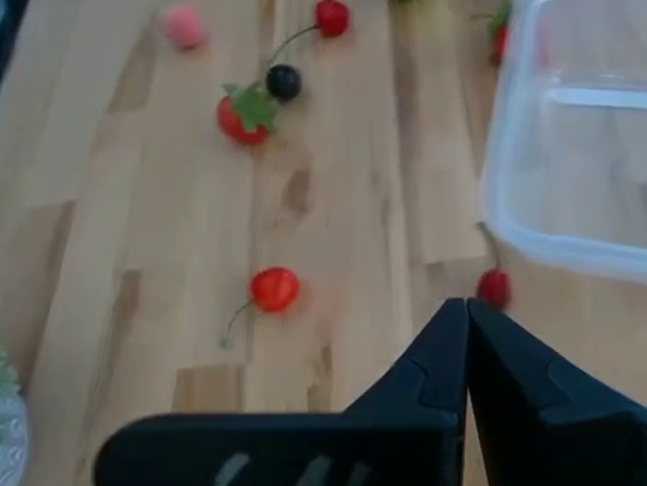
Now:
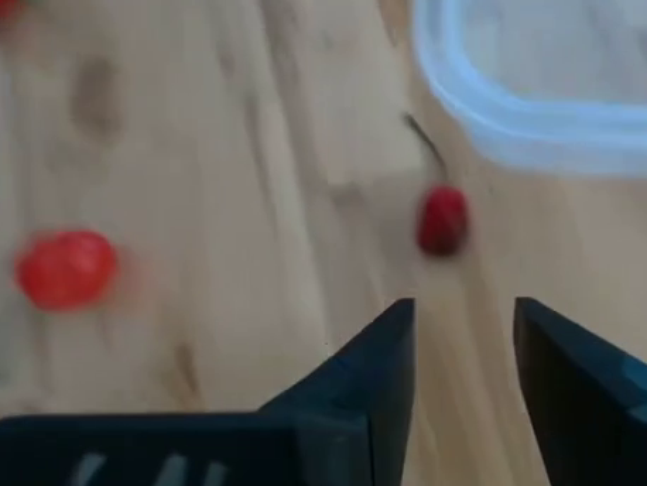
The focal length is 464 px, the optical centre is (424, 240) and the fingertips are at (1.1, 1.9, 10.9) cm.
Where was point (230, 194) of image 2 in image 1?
[367, 259]
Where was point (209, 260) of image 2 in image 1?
[350, 297]
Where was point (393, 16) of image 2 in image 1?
[478, 161]
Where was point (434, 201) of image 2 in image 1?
[489, 279]
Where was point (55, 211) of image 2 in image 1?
[268, 255]
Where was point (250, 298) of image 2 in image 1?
[370, 325]
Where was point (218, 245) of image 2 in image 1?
[356, 289]
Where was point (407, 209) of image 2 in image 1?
[472, 283]
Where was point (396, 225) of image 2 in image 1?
[463, 291]
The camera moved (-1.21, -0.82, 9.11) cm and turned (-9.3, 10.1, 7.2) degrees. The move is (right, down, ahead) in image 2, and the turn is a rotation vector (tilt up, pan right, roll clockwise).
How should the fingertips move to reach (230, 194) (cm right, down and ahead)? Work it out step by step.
Match in image 1: (367, 259)
Lens distortion: small
With the camera's turn undone = (367, 259) rotated by (9.3, -10.1, -7.2) degrees = (279, 195)
Shift in x = 279 - 230 = 49 px
Pixels from centre = 279 - 424 = -145 px
Depth = (focal length * move right - pixels from centre * move ahead) / shift = (464 * (-1.21) - (-145) * 9.11) / 49 = (-561.44 - (-1320.95)) / 49 = 759.51 / 49 = 15.5 cm
Right of the camera = (x - centre x) * depth / focal length = (230 - 424) * 15.5 / 464 = -6.5 cm
Down from the camera = (y - centre y) * depth / focal length = (194 - 240) * 15.5 / 464 = -1.5 cm
Offset = (right, down, depth) - fingertips = (-6.5, -1.5, 15.5) - (1.1, 1.9, 10.9) = (-7.6, -3.4, 4.6) cm
Would the fingertips close on that exact spot? no
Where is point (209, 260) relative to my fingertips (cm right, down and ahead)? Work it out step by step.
Match in image 1: (350, 297)
Lens distortion: small
With the camera's turn undone = (350, 297) rotated by (9.3, -10.1, -7.2) degrees = (267, 237)
Shift in x = 267 - 209 = 58 px
Pixels from centre = 267 - 424 = -157 px
Depth = (focal length * move right - pixels from centre * move ahead) / shift = (464 * (-1.21) - (-157) * 9.11) / 58 = (-561.44 - (-1430.27)) / 58 = 868.83 / 58 = 15.0 cm
Right of the camera = (x - centre x) * depth / focal length = (209 - 424) * 15.0 / 464 = -7.0 cm
Down from the camera = (y - centre y) * depth / focal length = (260 - 240) * 15.0 / 464 = 0.6 cm
Offset = (right, down, depth) - fingertips = (-7.0, 0.6, 15.0) - (1.1, 1.9, 10.9) = (-8.1, -1.3, 4.1) cm
Would the fingertips close on that exact spot? no
